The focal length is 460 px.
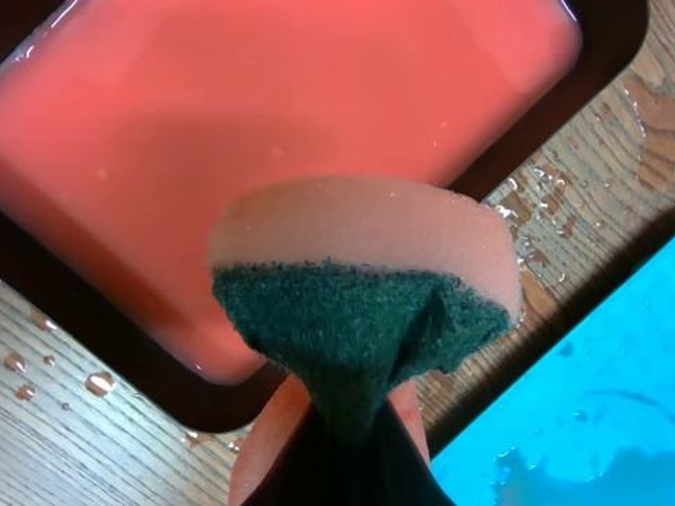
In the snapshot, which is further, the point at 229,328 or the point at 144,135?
the point at 229,328

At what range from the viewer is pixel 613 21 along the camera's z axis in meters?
0.195

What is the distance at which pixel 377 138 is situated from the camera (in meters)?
0.219

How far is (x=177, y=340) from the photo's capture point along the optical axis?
228mm

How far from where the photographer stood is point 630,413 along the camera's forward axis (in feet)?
0.880

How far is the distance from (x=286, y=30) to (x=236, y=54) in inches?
0.96

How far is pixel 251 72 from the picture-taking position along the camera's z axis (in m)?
0.207

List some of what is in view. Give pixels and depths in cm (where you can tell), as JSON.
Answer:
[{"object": "folded orange-and-green sponge", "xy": [369, 281]}, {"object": "red tray", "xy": [249, 141], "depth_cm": 21.4}]

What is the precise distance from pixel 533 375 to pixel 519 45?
174 millimetres

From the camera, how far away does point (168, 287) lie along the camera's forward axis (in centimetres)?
22.2

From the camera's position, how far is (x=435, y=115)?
21.9cm

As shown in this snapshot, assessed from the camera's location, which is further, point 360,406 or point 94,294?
point 94,294

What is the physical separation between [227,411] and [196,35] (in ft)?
0.557

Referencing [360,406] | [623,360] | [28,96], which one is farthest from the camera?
[623,360]

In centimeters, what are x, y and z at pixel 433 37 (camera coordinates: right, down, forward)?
(4.5, -10.1, 21.1)

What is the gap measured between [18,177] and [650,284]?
0.326 metres

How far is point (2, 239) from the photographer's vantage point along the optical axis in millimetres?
192

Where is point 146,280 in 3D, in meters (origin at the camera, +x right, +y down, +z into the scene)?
(-0.091, 0.013, 0.220)
